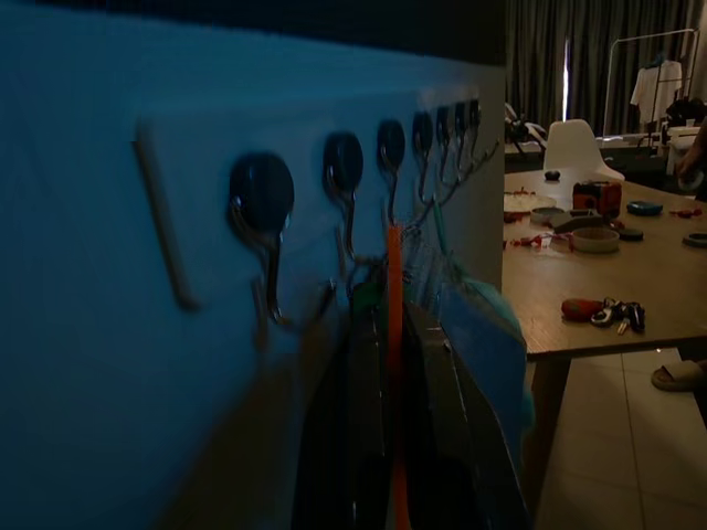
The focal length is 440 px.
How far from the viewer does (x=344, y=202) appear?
0.458 feet

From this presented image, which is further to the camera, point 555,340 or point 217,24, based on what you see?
point 555,340

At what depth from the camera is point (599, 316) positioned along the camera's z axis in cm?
63.1

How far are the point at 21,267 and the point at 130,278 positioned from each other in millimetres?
17

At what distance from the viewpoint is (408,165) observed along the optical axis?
0.191 m

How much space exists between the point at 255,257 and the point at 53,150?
0.046 m

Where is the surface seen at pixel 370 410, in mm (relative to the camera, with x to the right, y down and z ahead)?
(3, 24, 75)

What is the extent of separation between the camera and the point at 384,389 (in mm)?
79

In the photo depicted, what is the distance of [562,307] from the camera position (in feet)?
2.147

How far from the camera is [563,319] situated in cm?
64.5

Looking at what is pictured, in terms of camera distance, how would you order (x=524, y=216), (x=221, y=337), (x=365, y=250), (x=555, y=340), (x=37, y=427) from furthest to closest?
(x=524, y=216), (x=555, y=340), (x=365, y=250), (x=221, y=337), (x=37, y=427)

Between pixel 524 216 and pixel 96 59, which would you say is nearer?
pixel 96 59

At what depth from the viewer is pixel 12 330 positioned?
0.062 m

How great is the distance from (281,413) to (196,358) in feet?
0.119

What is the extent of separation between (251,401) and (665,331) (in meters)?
0.654

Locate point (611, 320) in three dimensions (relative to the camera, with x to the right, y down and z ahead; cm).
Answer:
(36.3, 7.5, 62.6)

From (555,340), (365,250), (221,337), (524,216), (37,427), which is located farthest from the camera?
(524,216)

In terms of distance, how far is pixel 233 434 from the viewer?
103 millimetres

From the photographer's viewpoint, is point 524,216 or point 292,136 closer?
point 292,136

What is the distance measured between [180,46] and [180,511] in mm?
91

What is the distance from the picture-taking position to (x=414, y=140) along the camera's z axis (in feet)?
0.645

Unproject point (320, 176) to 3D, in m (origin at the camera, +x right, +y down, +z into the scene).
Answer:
(-0.010, -0.026, 0.125)

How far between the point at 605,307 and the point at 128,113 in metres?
0.700
